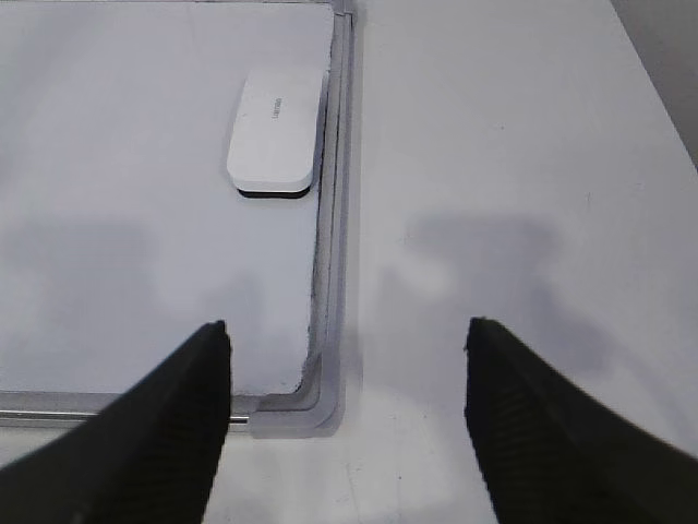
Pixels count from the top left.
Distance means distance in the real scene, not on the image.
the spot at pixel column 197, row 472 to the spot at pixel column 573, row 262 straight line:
32.0 cm
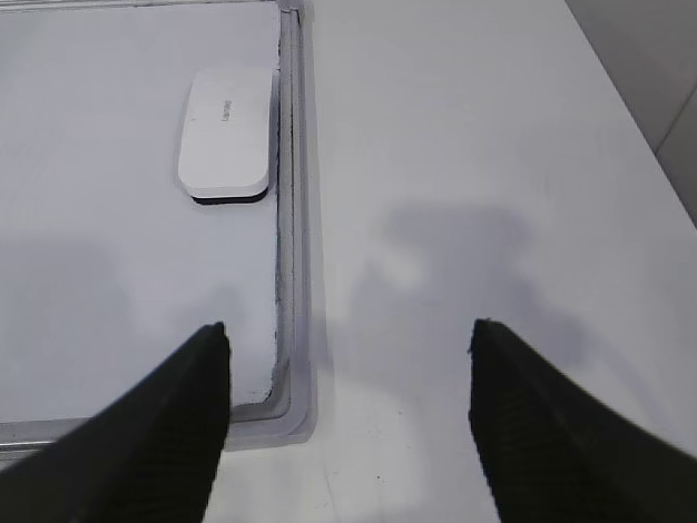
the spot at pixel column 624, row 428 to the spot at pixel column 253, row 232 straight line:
31.1 cm
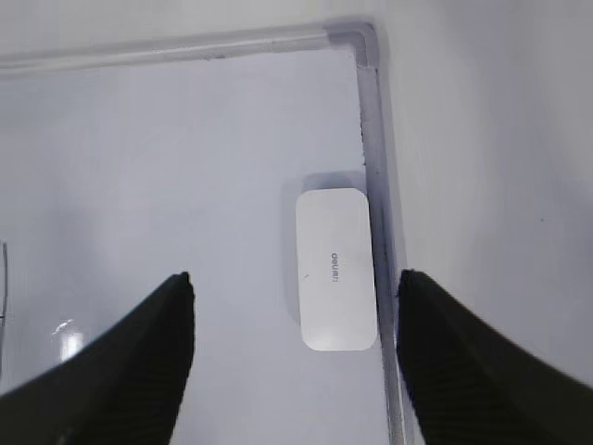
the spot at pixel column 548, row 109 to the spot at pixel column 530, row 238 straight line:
11.5 cm
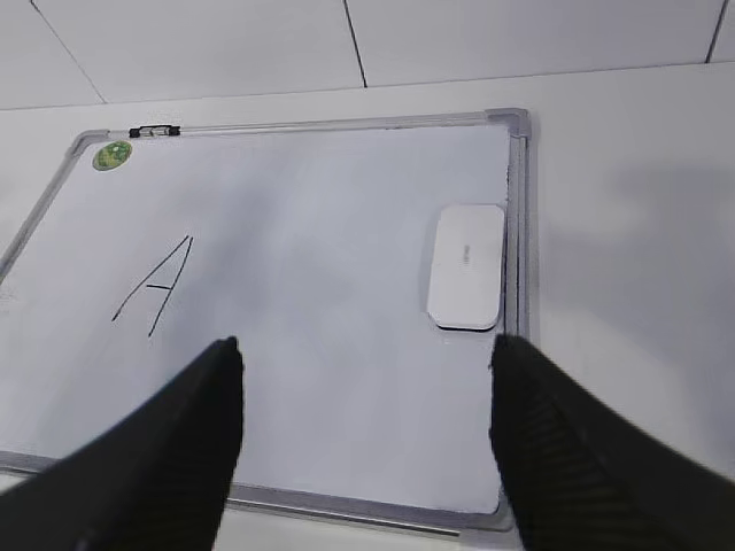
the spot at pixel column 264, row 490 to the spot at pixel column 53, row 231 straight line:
43.4 cm
